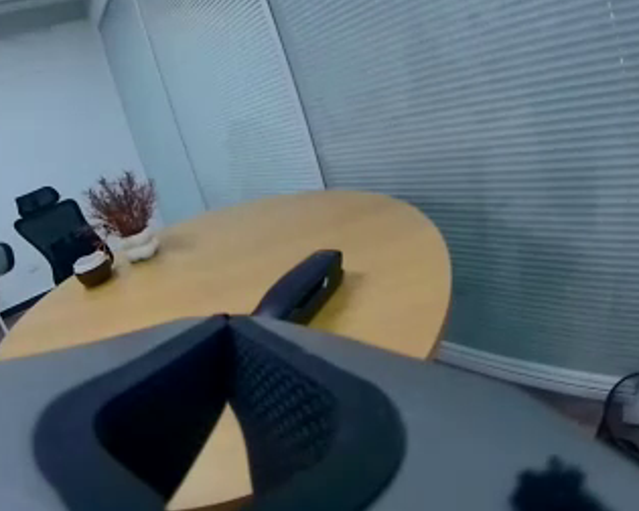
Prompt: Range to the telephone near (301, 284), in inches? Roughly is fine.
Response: 17 in

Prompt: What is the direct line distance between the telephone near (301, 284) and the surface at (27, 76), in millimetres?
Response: 3051 mm

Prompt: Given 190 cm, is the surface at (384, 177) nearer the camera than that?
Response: yes

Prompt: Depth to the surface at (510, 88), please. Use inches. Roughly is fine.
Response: 25 in

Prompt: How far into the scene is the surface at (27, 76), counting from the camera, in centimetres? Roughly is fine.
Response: 153 cm

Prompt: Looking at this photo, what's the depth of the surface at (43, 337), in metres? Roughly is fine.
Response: 0.49 m

